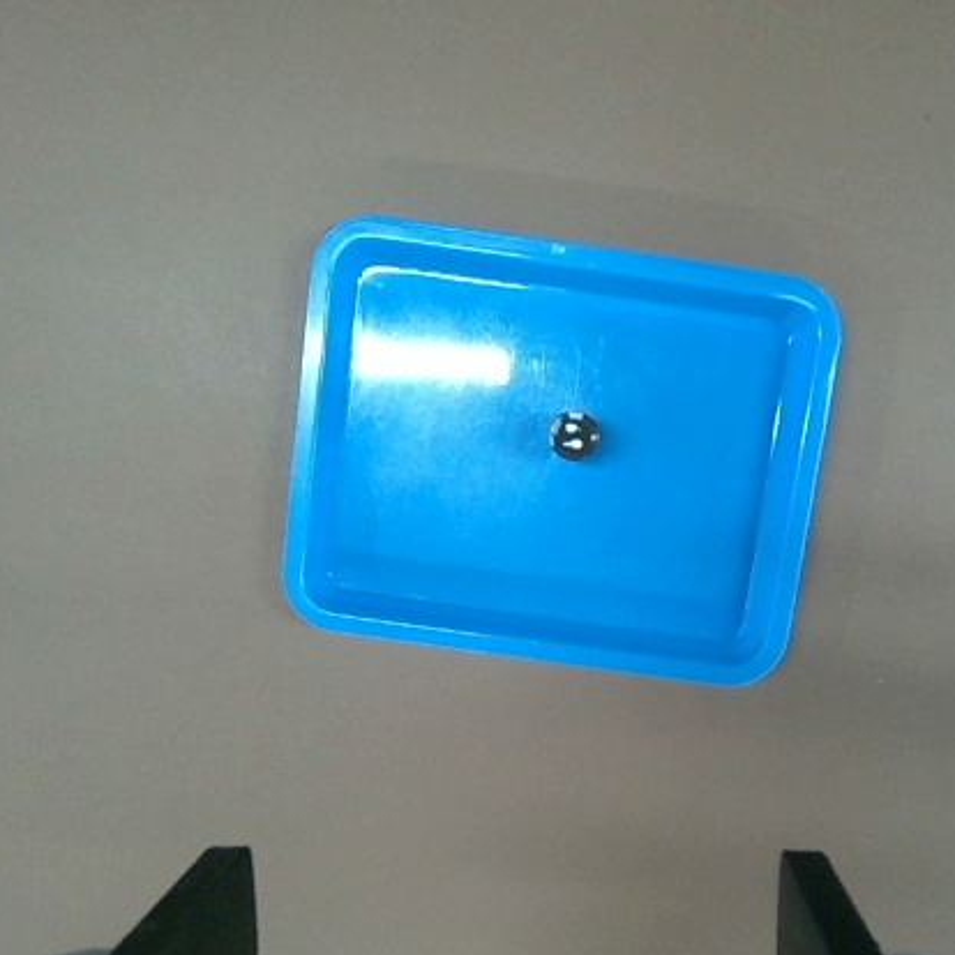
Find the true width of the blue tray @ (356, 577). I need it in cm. 33.5 cm
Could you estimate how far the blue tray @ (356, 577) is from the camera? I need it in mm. 609 mm
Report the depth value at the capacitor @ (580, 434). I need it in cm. 54.8 cm
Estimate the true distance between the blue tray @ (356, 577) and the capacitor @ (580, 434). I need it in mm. 186 mm
